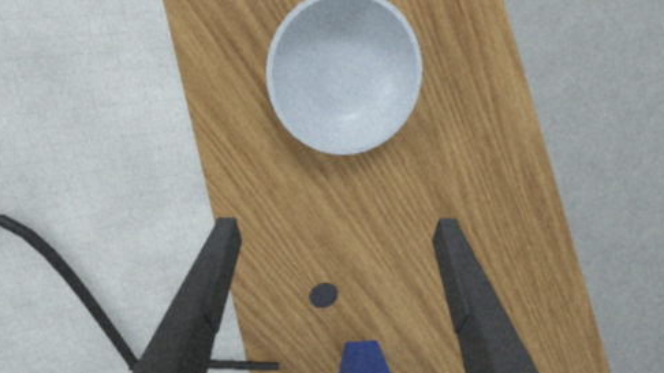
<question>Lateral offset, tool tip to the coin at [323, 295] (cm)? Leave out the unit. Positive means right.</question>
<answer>-1.3</answer>
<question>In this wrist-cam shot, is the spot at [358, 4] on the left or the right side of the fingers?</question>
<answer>right</answer>
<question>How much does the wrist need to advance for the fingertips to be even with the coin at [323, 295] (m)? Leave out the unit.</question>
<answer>0.068</answer>
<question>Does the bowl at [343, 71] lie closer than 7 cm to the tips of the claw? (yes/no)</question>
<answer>no</answer>
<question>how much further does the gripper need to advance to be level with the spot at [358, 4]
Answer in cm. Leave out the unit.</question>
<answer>13.4</answer>
